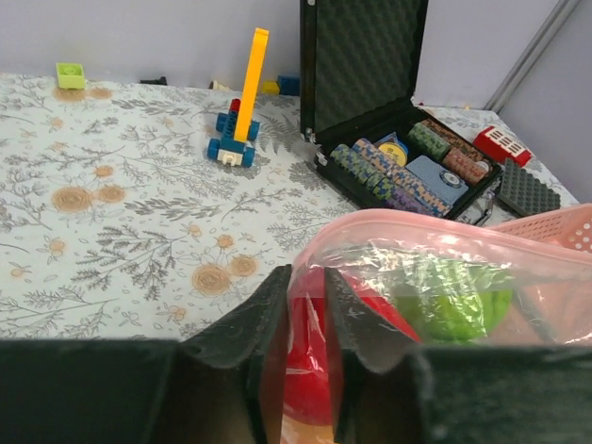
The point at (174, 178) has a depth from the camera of 0.524 m.
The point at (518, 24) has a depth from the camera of 0.793 m.
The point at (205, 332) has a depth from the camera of 0.087 m.
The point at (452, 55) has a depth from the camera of 0.806 m.
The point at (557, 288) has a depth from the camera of 0.205 m.
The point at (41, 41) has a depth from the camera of 0.565 m.
